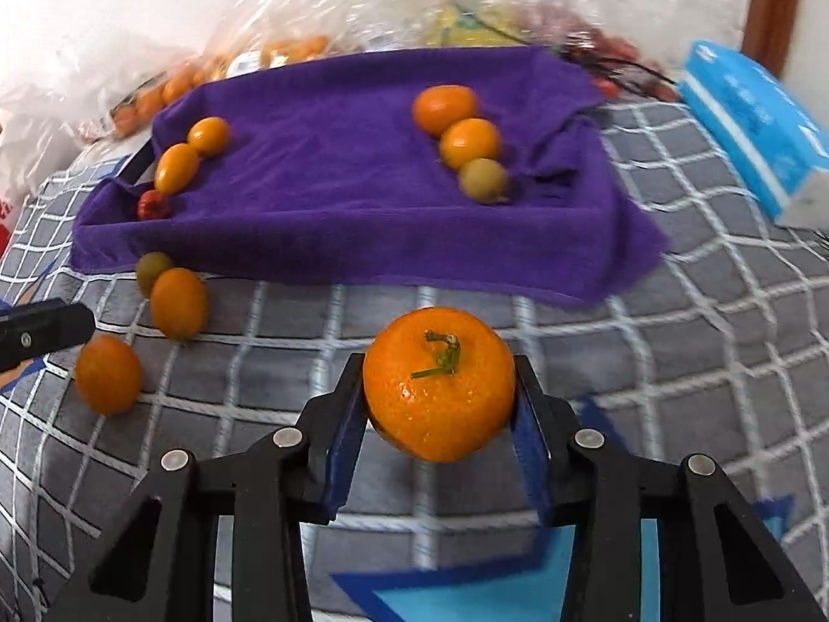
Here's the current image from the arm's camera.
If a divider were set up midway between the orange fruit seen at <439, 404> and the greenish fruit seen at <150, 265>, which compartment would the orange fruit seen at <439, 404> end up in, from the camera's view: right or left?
right
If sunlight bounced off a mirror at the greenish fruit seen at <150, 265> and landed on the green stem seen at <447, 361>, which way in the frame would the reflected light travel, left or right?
right
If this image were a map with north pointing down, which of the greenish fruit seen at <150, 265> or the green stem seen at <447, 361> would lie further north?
the green stem
